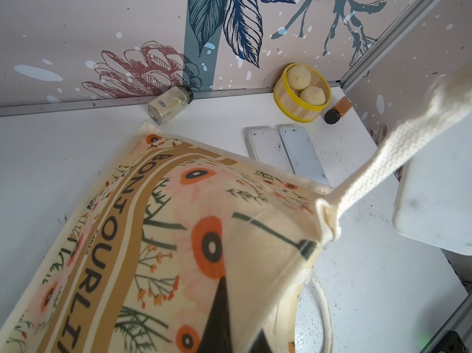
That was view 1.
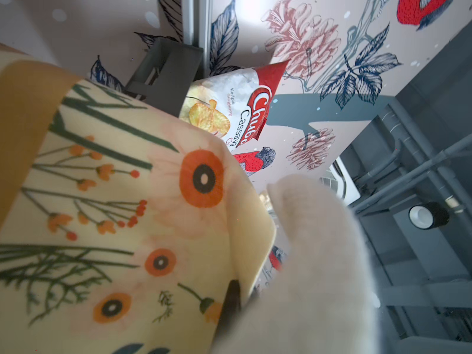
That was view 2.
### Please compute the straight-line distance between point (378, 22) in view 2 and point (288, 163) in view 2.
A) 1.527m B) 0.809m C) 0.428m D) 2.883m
C) 0.428m

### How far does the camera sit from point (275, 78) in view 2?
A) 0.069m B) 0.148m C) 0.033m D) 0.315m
D) 0.315m

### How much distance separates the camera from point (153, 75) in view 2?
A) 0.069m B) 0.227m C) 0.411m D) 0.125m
B) 0.227m

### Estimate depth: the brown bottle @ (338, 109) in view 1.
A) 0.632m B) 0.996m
A) 0.632m

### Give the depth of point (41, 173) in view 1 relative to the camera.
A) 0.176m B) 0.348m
B) 0.348m

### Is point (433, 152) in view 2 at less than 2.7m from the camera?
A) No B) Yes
B) Yes

